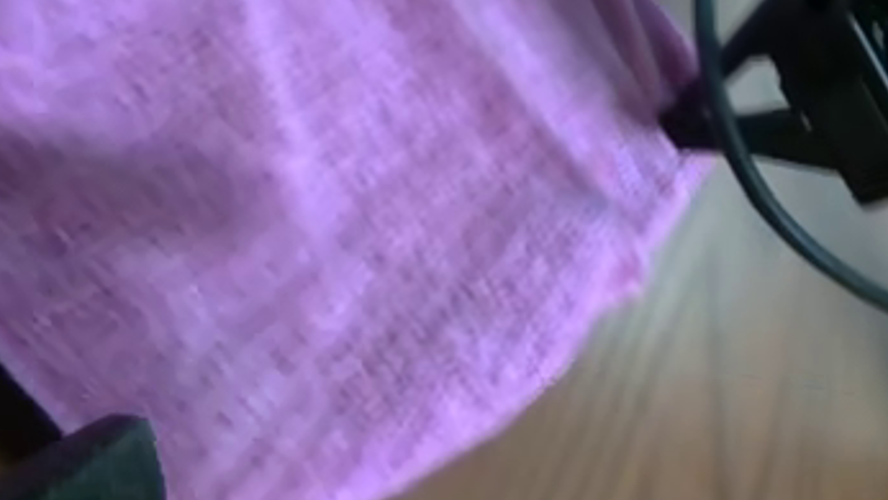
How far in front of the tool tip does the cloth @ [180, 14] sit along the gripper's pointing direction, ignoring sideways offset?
Ignoring sideways offset, the cloth @ [180, 14] is ahead of the fingertips along the gripper's pointing direction by 10.0 cm.
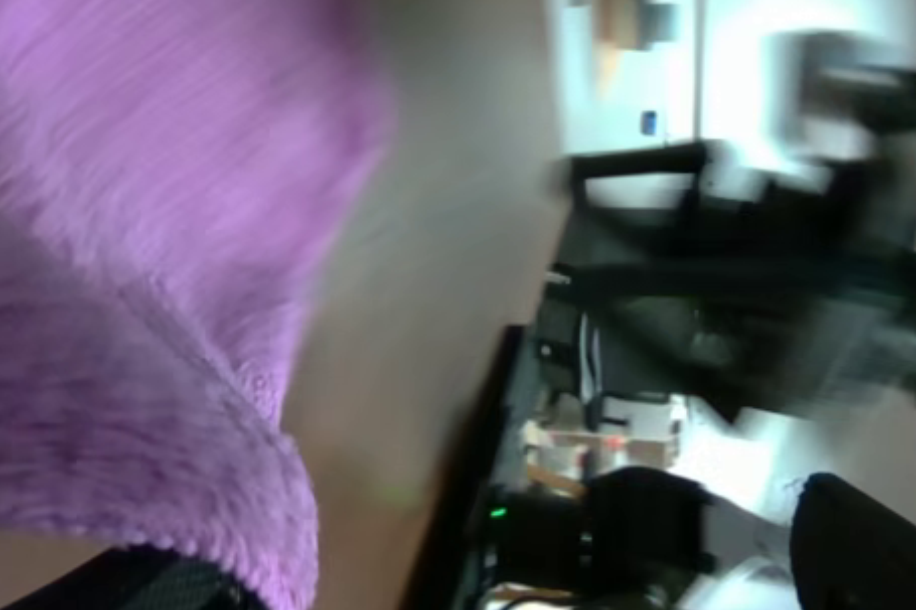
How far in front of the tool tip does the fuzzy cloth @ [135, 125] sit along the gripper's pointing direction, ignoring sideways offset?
Ignoring sideways offset, the fuzzy cloth @ [135, 125] is ahead of the fingertips along the gripper's pointing direction by 11.7 cm.
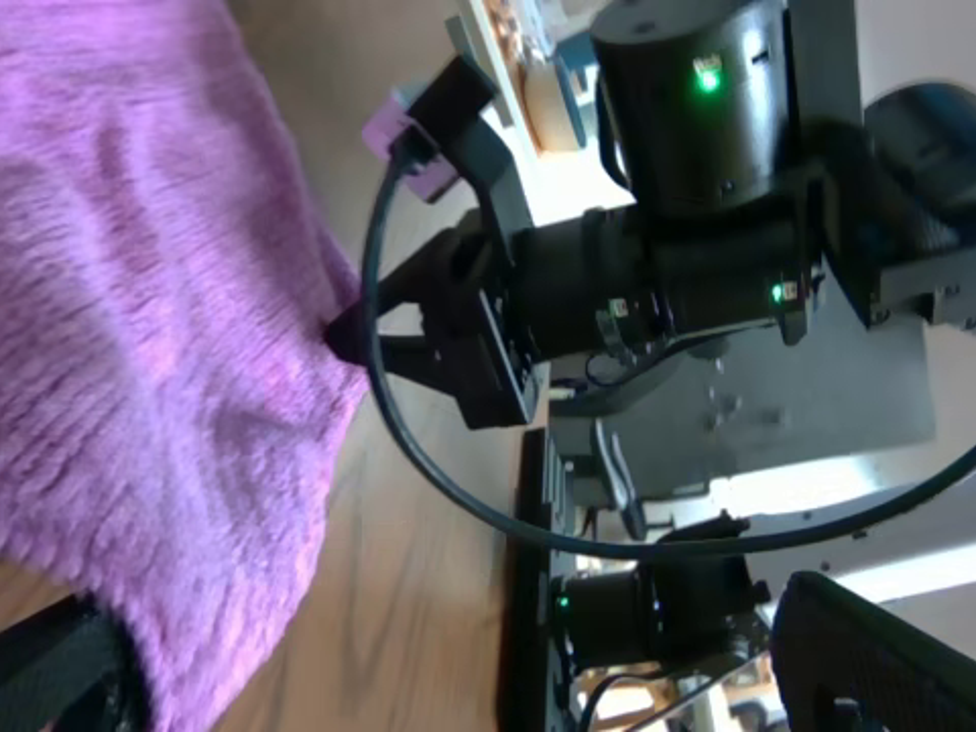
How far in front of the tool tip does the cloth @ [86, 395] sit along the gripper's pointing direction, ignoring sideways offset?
Ignoring sideways offset, the cloth @ [86, 395] is ahead of the fingertips along the gripper's pointing direction by 6.6 cm.
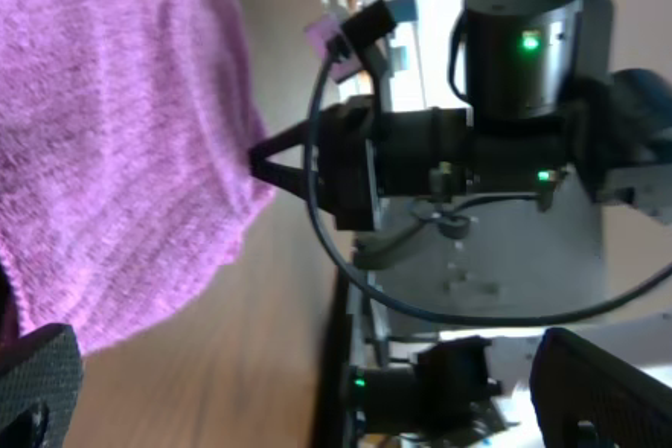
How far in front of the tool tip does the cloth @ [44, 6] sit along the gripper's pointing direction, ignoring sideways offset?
Ignoring sideways offset, the cloth @ [44, 6] is ahead of the fingertips along the gripper's pointing direction by 11.4 cm.
